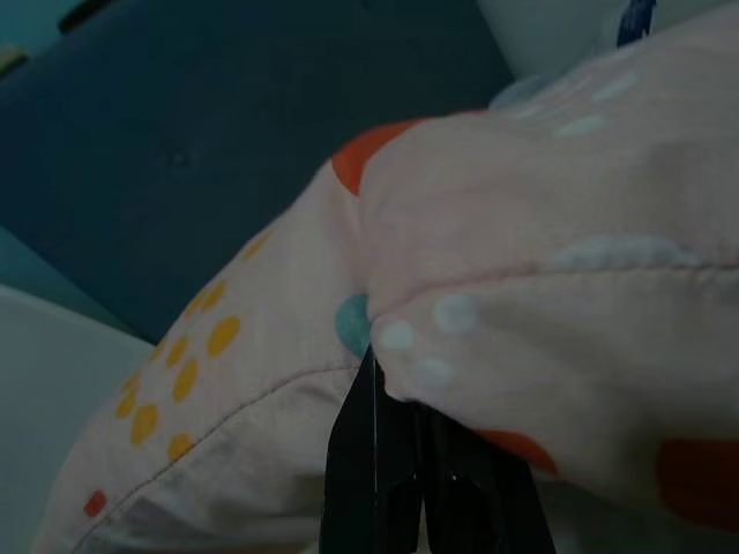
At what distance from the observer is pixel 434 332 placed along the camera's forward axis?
69 mm

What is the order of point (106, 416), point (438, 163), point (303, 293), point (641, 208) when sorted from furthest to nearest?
point (106, 416) > point (303, 293) > point (438, 163) > point (641, 208)

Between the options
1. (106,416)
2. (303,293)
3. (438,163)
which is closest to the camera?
(438,163)

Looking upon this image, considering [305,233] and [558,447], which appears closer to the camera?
[558,447]

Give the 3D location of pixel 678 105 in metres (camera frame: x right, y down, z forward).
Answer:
(0.048, -0.026, 0.073)

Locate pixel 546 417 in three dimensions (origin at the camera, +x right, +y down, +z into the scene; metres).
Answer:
(0.025, 0.020, 0.065)

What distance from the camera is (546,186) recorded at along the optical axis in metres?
0.070

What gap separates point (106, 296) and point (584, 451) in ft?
2.442

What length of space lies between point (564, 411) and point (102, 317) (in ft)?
2.603

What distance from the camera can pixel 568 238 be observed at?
0.063m

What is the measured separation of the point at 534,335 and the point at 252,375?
0.249 feet

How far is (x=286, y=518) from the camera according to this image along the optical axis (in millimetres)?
128

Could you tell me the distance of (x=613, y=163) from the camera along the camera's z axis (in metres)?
0.067

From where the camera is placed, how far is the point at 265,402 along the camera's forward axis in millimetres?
111

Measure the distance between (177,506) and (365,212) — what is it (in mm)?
101

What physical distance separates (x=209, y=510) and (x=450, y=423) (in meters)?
0.095

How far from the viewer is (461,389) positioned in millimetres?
67

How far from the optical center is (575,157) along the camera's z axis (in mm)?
72

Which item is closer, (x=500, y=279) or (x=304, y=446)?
(x=500, y=279)

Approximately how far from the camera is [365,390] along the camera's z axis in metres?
0.077

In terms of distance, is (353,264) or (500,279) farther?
(353,264)

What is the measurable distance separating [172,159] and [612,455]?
29.10 inches

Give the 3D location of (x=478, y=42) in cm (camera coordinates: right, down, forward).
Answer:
(22.6, -48.1, 96.8)
